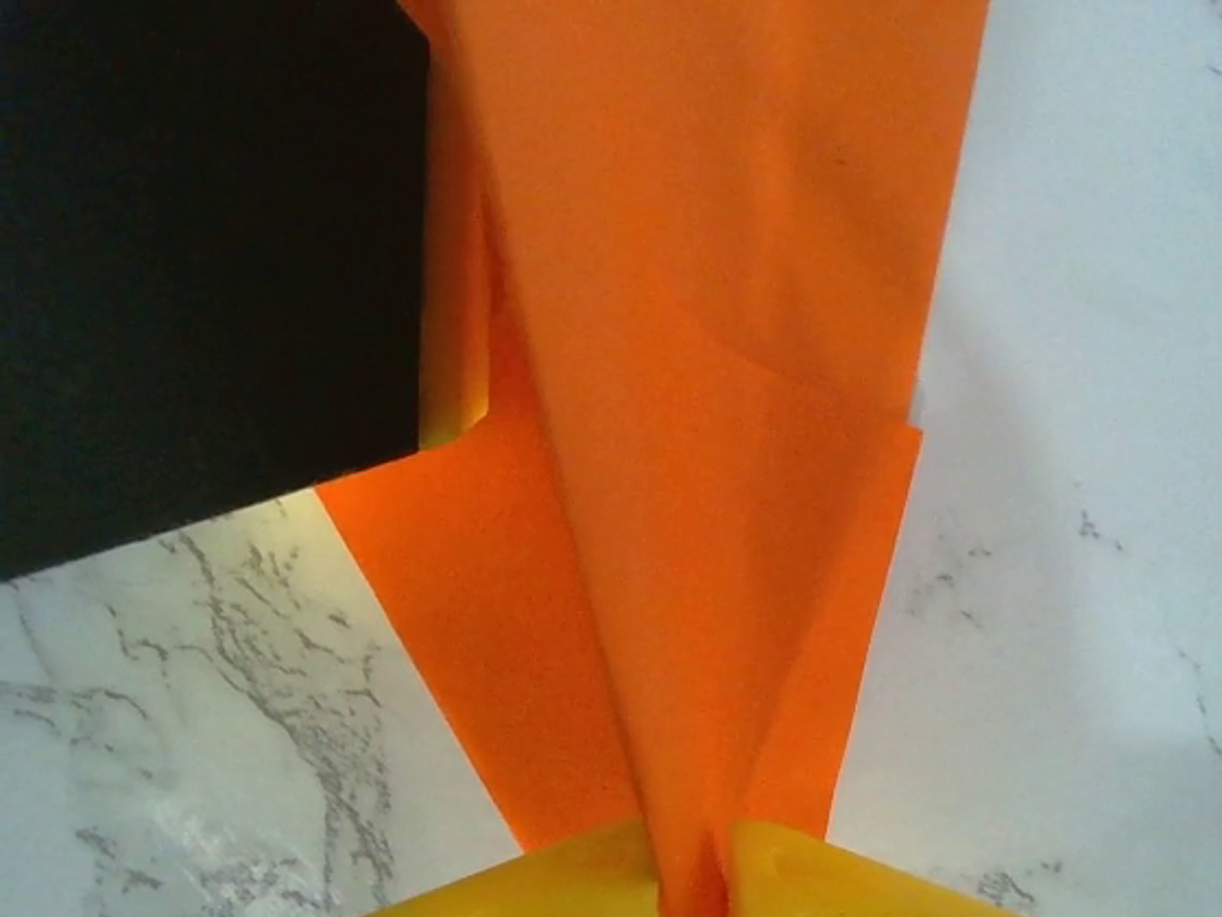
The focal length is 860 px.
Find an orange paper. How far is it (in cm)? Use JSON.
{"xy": [627, 579], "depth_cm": 10.4}
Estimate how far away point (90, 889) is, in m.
0.11
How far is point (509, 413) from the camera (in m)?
0.11
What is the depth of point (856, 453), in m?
0.11
